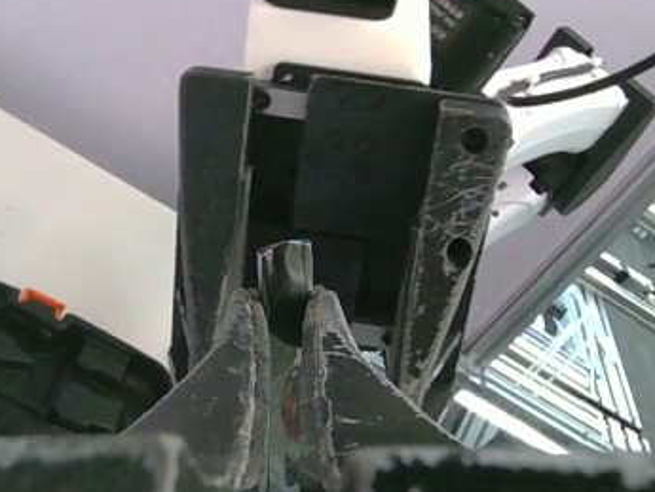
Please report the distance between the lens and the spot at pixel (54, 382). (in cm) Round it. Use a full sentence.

The spot at pixel (54, 382) is at a depth of 56 cm.

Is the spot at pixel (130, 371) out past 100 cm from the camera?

No.

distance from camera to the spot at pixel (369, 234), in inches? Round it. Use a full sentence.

Looking through the camera, the spot at pixel (369, 234) is about 9 in away.

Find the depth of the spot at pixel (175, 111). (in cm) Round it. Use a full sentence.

From the lens, the spot at pixel (175, 111) is about 83 cm away.

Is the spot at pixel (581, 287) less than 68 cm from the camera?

No.

